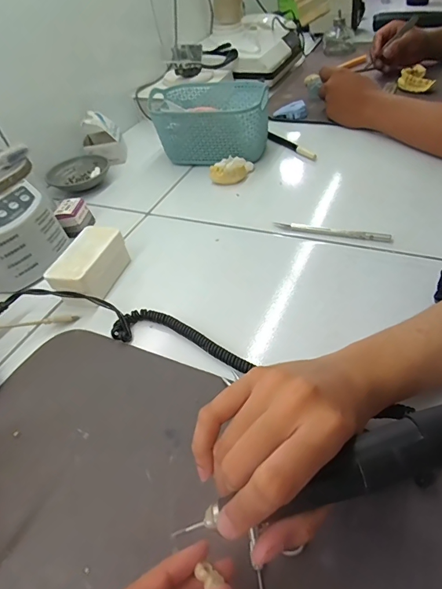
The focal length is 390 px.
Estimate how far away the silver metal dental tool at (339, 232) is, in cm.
45.0
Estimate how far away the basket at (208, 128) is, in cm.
59.3
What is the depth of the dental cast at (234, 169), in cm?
55.2
